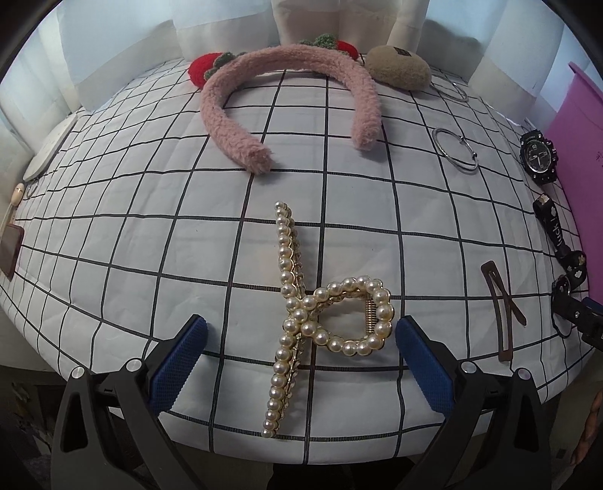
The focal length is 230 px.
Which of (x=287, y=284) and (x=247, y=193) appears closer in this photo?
(x=287, y=284)

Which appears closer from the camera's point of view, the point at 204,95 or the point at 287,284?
the point at 287,284

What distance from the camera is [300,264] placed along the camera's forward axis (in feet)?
0.398

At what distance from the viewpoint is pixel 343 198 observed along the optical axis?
5.47 inches

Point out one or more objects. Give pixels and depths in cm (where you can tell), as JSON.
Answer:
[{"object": "beige fuzzy clip", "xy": [399, 68], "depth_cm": 16.5}, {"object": "watch", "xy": [539, 156]}, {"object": "brown snap clip", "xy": [503, 308]}, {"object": "cloth-covered table", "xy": [150, 225], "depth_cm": 13.3}, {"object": "pink fluffy headband", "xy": [247, 62], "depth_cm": 16.4}]

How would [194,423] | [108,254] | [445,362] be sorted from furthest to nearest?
[108,254] → [194,423] → [445,362]

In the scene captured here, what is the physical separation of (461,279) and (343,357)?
89 millimetres

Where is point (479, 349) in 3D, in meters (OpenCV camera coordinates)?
(0.111, 0.061, 0.103)

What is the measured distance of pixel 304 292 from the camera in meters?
0.113

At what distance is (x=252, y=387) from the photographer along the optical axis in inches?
3.91

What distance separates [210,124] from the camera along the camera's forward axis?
0.139 m

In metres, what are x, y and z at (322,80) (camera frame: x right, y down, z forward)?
(0.022, -0.179, 0.193)

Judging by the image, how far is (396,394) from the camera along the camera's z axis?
9.7 cm

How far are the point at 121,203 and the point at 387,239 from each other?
7.76 inches

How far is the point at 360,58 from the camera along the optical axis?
224mm

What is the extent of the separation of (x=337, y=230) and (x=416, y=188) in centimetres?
6.8

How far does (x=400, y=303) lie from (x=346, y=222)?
55mm

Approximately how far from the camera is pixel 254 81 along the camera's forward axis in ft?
0.640
